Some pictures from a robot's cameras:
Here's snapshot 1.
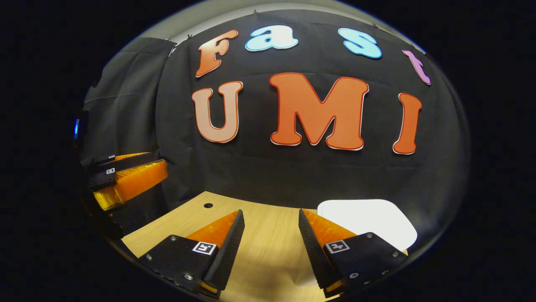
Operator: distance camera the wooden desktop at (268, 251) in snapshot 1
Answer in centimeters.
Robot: about 35.1 centimetres
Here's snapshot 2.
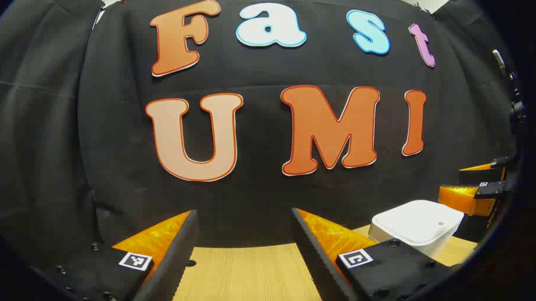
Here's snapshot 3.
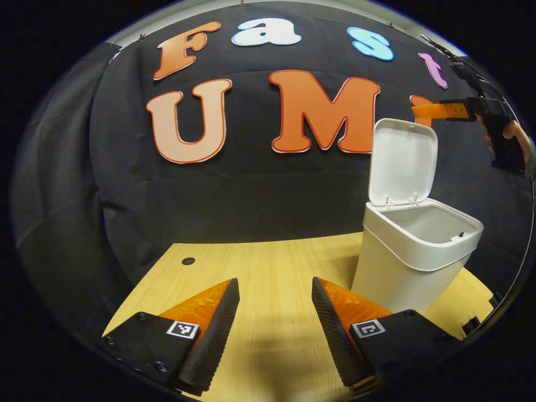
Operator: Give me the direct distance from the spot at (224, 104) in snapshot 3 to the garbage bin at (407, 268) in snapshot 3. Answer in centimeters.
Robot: about 61.1 centimetres
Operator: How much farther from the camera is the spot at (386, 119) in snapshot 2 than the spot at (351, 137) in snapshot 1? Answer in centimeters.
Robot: 11.6 centimetres
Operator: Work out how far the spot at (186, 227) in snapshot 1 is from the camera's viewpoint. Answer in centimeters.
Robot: about 41.0 centimetres
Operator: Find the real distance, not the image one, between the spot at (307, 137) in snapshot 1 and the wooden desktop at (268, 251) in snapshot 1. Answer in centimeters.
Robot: about 48.5 centimetres
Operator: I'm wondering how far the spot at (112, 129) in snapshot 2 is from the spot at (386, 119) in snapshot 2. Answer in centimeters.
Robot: about 88.0 centimetres
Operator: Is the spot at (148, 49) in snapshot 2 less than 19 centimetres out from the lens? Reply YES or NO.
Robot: NO
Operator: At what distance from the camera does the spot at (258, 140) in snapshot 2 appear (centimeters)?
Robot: about 51.6 centimetres
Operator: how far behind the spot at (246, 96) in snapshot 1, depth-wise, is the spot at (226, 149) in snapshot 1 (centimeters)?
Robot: about 13.0 centimetres
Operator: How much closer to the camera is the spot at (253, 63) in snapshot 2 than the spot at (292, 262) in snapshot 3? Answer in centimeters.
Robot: 9.6 centimetres
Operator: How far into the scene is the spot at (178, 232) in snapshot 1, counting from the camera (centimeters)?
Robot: about 36.4 centimetres
